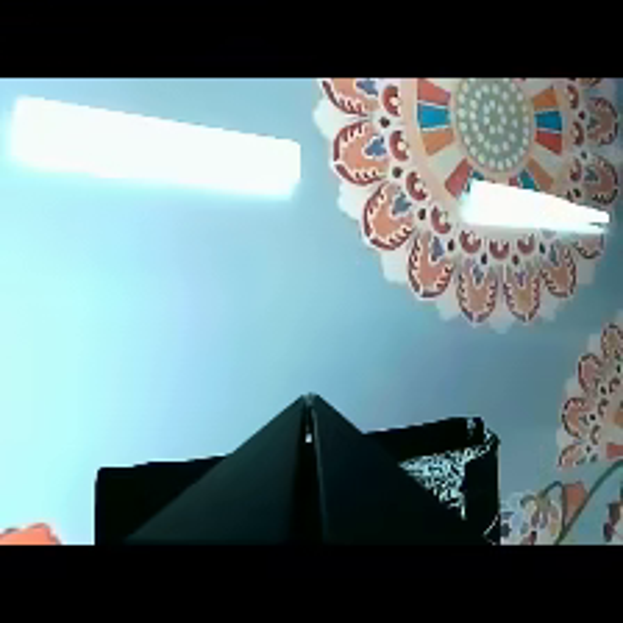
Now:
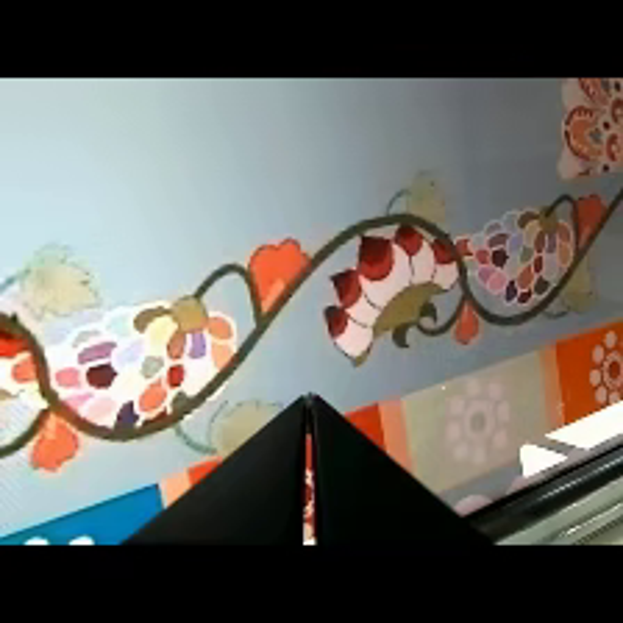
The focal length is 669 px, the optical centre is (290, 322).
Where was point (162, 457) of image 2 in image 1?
out of view
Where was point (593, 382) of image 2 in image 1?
out of view
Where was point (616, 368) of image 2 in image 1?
out of view
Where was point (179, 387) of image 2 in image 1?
out of view
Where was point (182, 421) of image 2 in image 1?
out of view
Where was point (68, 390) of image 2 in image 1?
out of view
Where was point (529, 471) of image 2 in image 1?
out of view
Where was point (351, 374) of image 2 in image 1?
out of view
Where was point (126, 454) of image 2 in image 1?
out of view
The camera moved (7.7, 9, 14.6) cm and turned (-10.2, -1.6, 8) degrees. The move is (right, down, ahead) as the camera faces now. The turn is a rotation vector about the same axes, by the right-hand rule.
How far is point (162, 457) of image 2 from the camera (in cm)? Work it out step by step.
Match in image 1: out of view, so can't triangulate
Depth ≈ 34.4 cm
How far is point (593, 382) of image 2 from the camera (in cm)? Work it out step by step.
Match in image 1: out of view, so can't triangulate
Depth ≈ 50.3 cm
